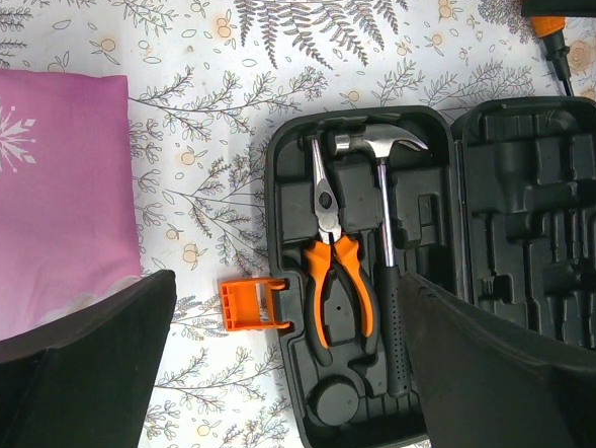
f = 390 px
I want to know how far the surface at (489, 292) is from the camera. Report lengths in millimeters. Somewhere near 335 millimeters.
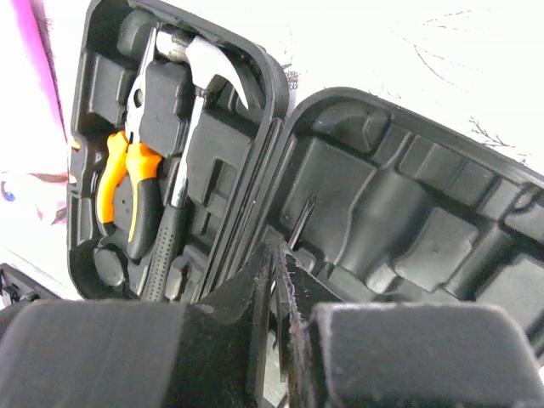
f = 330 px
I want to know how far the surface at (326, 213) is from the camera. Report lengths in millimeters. Somewhere near 180 millimeters.
